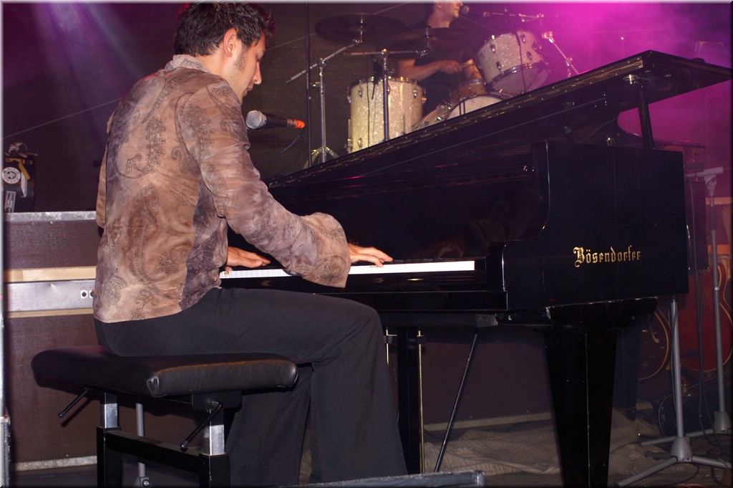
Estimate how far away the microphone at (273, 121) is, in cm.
276.8
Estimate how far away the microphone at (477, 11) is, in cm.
581.2
